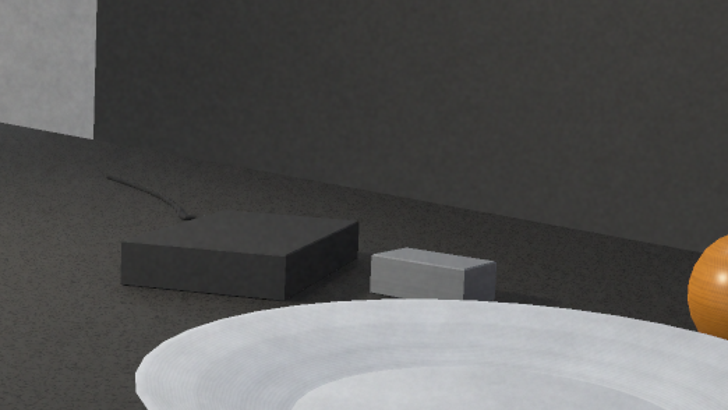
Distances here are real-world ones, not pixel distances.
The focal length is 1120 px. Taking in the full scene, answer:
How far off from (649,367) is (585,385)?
0.100 ft

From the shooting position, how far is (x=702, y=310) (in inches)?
20.51

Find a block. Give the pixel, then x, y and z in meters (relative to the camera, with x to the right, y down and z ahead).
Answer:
(431, 276), at (0.038, 0.040, 0.630)

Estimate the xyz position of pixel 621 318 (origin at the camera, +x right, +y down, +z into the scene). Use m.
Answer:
(0.119, 0.053, 0.519)

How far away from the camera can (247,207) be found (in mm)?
1007

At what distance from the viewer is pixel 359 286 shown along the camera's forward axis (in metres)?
0.68

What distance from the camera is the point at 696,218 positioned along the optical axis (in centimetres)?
107.5

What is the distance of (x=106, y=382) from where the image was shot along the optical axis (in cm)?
45.9

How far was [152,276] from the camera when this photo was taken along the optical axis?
64.3 centimetres

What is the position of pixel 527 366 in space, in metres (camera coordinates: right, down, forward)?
(0.072, 0.070, 0.492)

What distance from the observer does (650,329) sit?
50.6 cm

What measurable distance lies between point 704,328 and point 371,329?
15.7cm

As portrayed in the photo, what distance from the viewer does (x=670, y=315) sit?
24.83 inches

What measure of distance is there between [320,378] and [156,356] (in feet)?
0.24

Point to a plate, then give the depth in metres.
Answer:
(505, 406), 0.436 metres
